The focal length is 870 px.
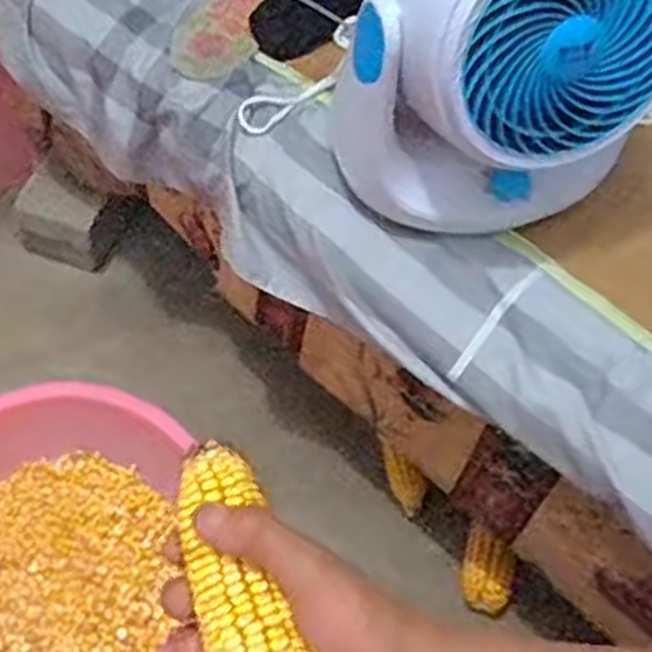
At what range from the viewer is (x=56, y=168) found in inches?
41.59

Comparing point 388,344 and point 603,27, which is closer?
point 603,27

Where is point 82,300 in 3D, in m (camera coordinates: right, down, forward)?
(-0.317, -0.032, 1.110)

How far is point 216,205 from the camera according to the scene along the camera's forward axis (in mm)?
812

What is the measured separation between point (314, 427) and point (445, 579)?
0.217 metres

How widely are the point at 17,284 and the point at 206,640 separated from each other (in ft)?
2.662

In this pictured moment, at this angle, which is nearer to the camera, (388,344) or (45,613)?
(388,344)

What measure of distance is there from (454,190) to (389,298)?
0.101 metres

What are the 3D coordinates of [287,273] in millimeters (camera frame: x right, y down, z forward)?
(-35, -47, 775)

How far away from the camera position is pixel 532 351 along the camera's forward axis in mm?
705

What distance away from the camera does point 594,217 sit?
2.569 ft

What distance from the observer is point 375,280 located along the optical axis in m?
0.725

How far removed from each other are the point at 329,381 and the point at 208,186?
0.228m

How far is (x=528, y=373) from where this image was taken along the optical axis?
0.695 m

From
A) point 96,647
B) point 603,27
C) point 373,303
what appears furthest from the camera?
point 96,647

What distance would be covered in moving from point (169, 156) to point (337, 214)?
18.9 centimetres

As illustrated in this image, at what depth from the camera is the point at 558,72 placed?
60.5 cm

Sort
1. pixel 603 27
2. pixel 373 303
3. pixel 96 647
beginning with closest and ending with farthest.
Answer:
pixel 603 27, pixel 373 303, pixel 96 647

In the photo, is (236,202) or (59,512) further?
(59,512)

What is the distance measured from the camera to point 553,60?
598mm

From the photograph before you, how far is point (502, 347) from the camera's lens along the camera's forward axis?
0.702m

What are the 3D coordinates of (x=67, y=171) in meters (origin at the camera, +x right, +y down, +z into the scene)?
(-0.324, -0.194, 1.055)

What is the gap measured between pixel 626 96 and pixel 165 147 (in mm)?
406
